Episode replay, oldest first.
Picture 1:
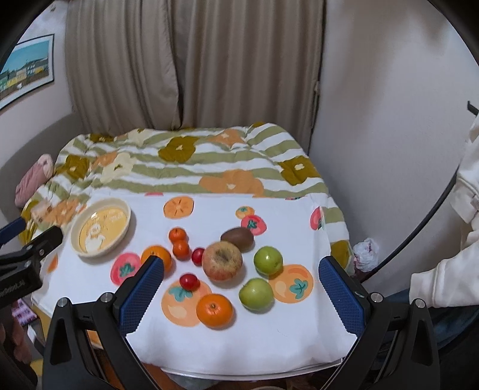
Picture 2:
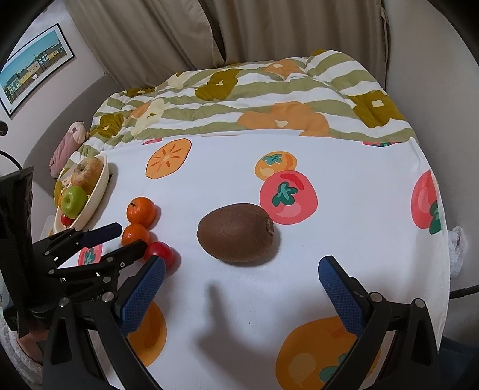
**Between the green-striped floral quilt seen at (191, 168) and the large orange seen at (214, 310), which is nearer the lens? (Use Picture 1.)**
the large orange

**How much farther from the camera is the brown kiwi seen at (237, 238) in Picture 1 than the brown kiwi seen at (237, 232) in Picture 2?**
8.6 inches

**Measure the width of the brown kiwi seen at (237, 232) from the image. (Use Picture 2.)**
roughly 2.5 inches

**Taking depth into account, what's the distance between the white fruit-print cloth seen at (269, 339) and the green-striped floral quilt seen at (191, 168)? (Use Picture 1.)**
roughly 33.0 inches

